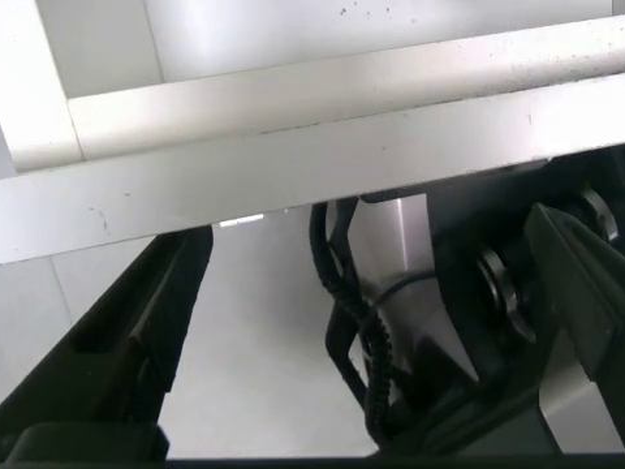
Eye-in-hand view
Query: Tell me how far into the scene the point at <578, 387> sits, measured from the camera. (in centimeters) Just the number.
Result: 19.6
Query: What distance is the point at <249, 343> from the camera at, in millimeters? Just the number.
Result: 656
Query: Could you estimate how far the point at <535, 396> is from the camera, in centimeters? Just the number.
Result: 20.0
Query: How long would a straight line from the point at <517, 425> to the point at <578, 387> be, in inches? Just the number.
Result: 1.4
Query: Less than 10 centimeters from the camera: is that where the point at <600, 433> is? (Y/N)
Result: N
